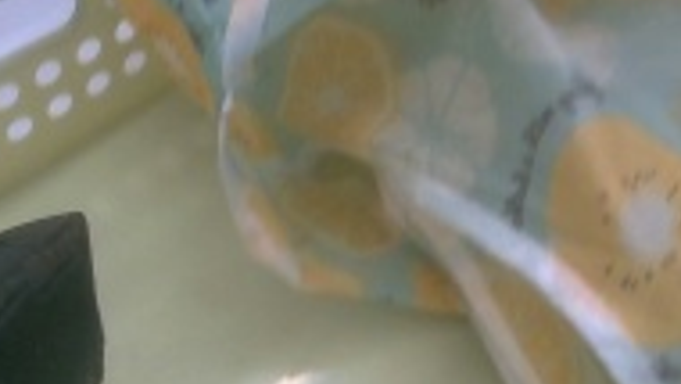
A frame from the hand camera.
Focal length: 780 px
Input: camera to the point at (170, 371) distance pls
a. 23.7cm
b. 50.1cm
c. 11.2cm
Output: a. 23.7cm
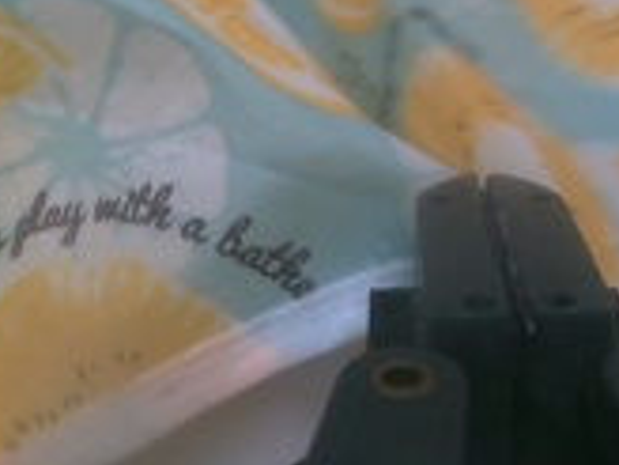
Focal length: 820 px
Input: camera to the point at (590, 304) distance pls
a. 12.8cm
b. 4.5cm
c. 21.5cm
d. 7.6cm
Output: d. 7.6cm
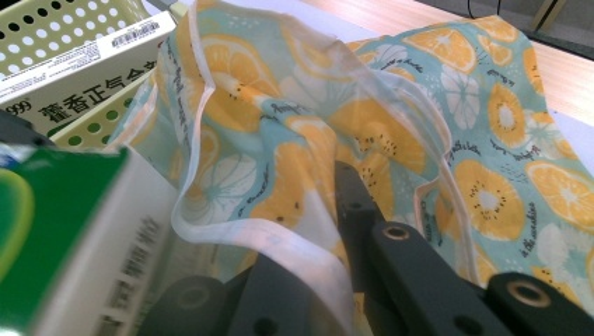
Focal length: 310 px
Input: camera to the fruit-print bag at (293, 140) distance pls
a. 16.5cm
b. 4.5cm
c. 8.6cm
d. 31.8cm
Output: c. 8.6cm
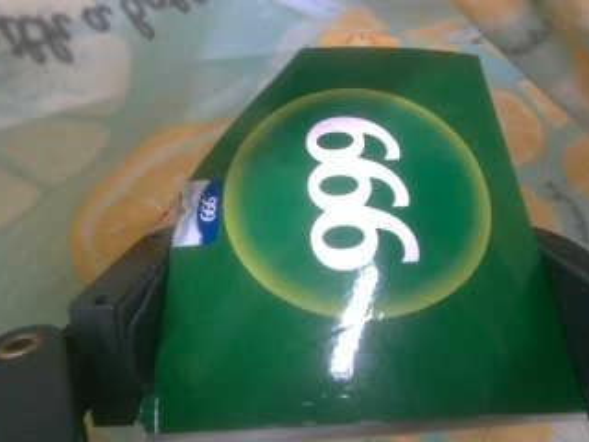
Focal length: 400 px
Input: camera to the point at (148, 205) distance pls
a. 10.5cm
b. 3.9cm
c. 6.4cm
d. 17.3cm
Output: d. 17.3cm
